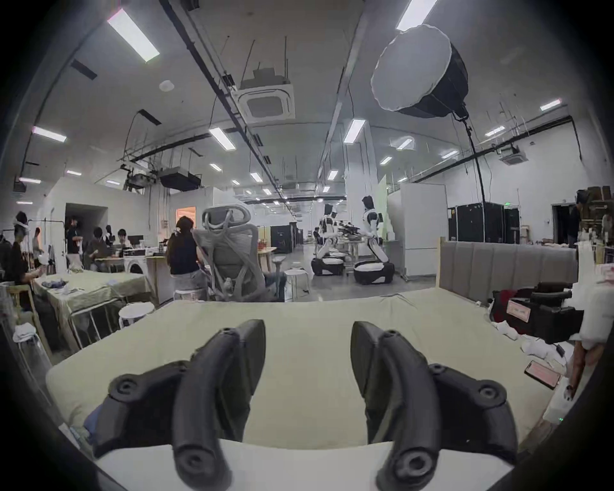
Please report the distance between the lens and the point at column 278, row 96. 2.32 m
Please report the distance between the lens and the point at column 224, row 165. 6.78 m
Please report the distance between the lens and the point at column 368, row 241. 3.09 m
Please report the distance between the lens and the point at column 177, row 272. 1.38 m
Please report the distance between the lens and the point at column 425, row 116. 0.90 m
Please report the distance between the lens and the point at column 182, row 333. 0.66 m
